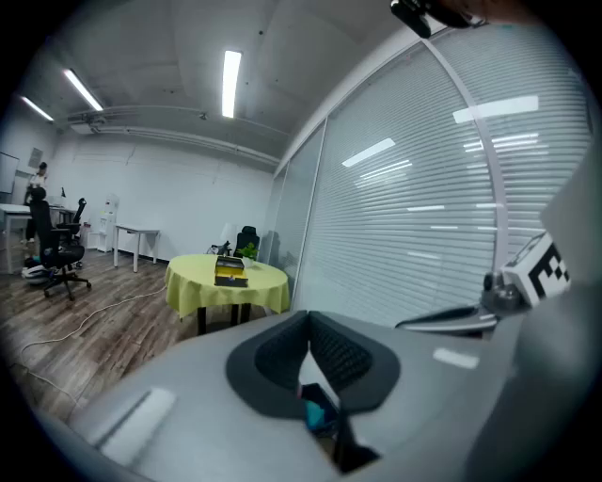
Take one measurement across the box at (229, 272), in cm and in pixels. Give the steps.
Physical size ≈ 21.2 cm
Edges: (214, 272), (244, 272)
Apparent size = 244 - 214 = 30 px
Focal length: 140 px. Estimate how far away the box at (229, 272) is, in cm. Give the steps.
Distance = focal length · physical size / apparent size = 140 · 21.2 / 30 = 98.9 cm
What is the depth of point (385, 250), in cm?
53.4
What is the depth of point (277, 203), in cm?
233.1
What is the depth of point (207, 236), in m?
2.83
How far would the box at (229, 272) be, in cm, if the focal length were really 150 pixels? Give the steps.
Distance = focal length · physical size / apparent size = 150 · 21.2 / 30 = 106.0 cm
